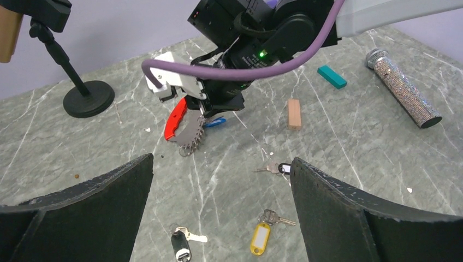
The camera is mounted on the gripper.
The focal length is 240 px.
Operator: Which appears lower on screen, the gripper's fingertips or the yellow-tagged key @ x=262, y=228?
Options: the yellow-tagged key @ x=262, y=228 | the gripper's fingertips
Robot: the yellow-tagged key @ x=262, y=228
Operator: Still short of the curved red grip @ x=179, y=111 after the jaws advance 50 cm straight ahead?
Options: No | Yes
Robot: No
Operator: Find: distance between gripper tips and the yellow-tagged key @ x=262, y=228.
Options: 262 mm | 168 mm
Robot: 262 mm
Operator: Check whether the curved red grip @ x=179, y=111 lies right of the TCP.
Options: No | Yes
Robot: No
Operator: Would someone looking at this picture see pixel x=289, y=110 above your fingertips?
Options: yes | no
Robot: yes
